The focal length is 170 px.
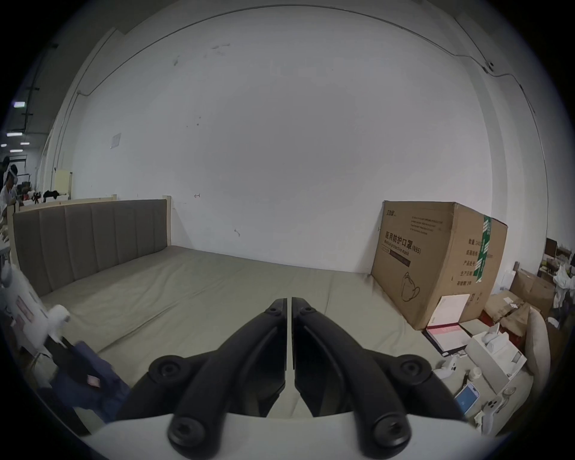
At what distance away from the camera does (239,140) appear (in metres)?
1.00

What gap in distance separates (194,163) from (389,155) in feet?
4.43

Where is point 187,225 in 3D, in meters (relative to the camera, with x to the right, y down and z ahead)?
(-0.741, -0.034, 1.120)

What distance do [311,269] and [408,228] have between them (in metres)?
0.62

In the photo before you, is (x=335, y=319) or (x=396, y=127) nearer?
(x=335, y=319)

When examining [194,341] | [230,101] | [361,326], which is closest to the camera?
[194,341]

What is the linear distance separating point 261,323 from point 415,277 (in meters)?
0.76

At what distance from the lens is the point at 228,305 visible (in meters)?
0.57

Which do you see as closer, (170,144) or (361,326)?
(361,326)

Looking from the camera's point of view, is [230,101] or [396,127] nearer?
[396,127]

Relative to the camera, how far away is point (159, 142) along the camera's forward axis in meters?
1.04

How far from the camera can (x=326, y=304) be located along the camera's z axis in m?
0.66

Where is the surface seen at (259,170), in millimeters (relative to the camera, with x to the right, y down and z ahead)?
(-178, -378, 1020)

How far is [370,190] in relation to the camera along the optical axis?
0.98 metres

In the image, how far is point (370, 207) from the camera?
1.00 meters

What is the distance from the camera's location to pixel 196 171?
1.05 metres

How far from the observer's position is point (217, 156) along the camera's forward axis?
1026mm

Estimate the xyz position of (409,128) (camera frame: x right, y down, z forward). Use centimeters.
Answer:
(87.4, -72.4, 86.4)

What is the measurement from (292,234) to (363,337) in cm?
72.4

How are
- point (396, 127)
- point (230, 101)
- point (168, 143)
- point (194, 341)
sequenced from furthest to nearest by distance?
point (168, 143), point (230, 101), point (396, 127), point (194, 341)

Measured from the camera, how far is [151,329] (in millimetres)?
340

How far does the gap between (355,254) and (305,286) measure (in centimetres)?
44.8

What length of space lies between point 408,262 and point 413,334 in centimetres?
32.8
